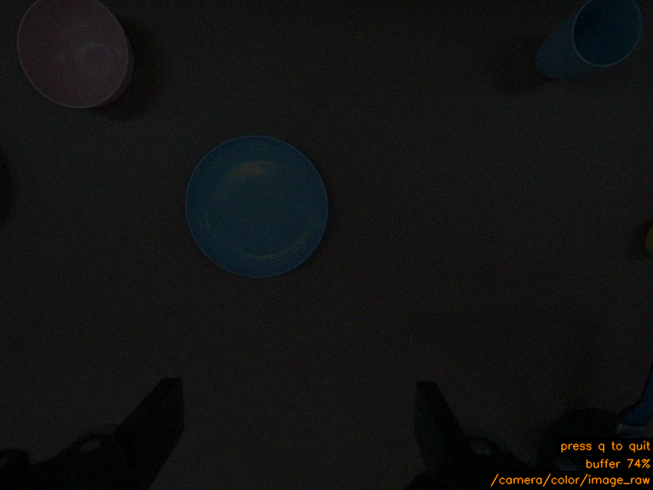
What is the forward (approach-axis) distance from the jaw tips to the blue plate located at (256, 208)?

41.3 cm

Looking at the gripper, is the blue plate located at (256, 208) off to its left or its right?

left

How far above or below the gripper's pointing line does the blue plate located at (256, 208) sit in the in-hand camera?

up by 6.8 cm

